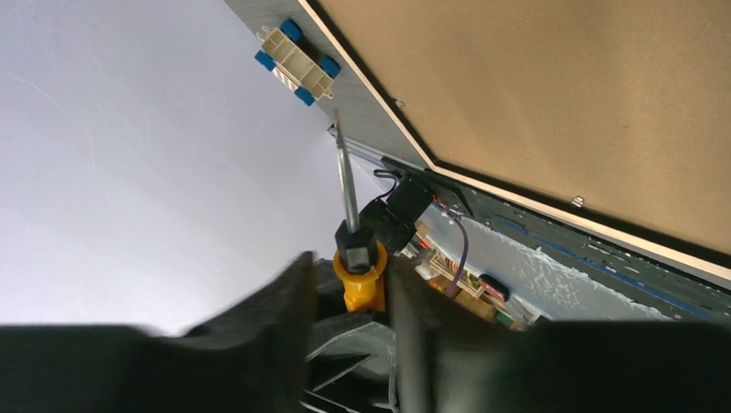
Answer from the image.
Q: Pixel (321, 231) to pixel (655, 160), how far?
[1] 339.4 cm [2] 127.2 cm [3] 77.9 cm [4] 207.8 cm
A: [3] 77.9 cm
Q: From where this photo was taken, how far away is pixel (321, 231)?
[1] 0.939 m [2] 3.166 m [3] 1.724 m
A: [1] 0.939 m
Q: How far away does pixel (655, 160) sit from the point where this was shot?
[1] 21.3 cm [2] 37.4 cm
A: [1] 21.3 cm
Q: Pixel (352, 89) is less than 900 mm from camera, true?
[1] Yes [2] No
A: [1] Yes
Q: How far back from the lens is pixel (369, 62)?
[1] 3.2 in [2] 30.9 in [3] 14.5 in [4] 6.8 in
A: [3] 14.5 in
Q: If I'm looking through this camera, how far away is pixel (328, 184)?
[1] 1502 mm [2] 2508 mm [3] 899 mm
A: [3] 899 mm
